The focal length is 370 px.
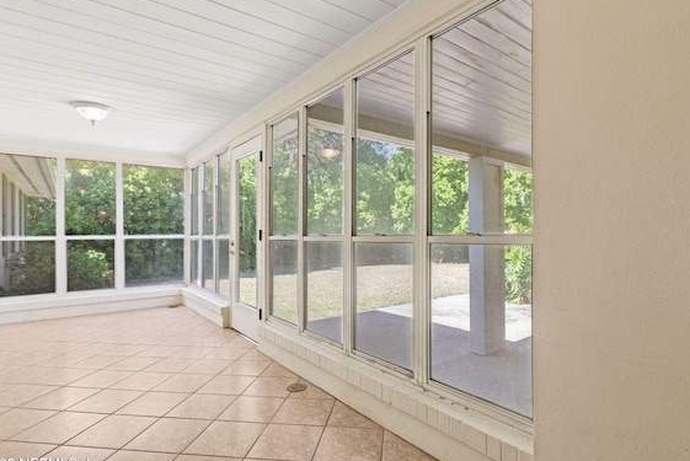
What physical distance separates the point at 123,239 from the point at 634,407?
21.8ft

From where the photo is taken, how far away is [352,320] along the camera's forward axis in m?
2.56

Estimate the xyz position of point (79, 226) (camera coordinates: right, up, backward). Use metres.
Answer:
(-3.96, 0.06, -5.74)

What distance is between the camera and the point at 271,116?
3580 millimetres

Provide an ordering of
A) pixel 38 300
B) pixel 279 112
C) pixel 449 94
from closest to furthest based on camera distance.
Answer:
pixel 449 94
pixel 279 112
pixel 38 300

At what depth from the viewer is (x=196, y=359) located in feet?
11.6

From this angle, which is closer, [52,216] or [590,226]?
[590,226]

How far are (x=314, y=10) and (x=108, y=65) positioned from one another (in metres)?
1.75

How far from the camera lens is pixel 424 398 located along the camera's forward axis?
192 centimetres

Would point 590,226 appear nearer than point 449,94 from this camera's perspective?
Yes

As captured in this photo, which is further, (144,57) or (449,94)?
(144,57)

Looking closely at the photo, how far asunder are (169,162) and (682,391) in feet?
22.0

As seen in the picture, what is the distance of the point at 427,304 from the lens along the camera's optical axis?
6.61 feet

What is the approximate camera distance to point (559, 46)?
4.23ft

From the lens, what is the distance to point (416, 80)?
2.05 metres

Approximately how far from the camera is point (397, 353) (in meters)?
2.26

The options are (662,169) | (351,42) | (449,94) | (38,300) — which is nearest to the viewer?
(662,169)

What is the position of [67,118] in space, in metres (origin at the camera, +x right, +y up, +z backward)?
(-3.08, 1.25, -4.25)

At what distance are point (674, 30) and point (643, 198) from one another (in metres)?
0.49

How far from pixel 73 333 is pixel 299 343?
330cm

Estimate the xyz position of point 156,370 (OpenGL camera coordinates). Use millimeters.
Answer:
(-1603, -1201, -3268)

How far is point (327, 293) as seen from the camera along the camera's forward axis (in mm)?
2890

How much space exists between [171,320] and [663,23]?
220 inches
